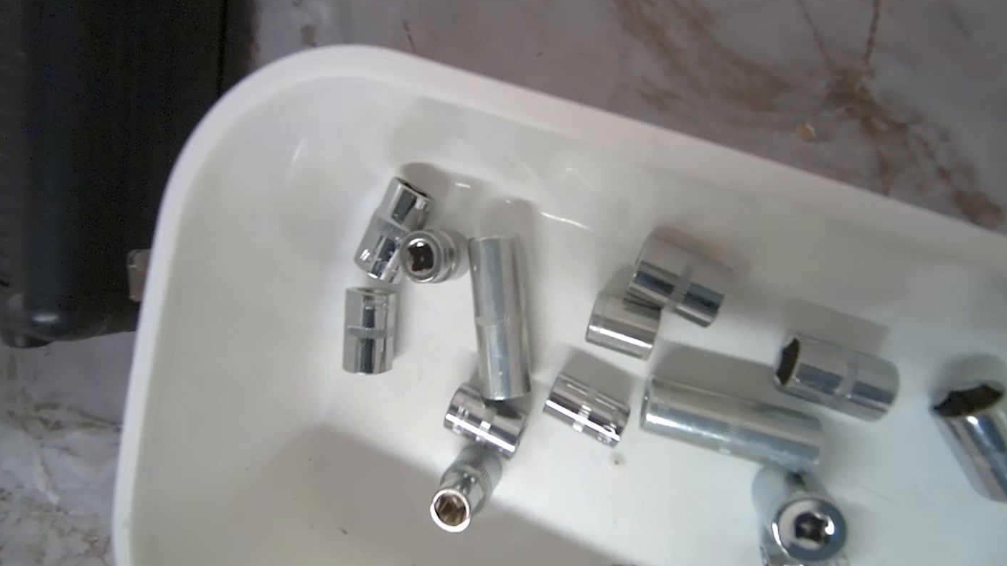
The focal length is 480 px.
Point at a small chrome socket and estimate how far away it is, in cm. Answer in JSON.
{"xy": [849, 381], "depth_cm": 13.1}
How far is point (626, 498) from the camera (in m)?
0.162
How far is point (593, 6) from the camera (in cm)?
14.8
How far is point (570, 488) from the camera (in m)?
0.165
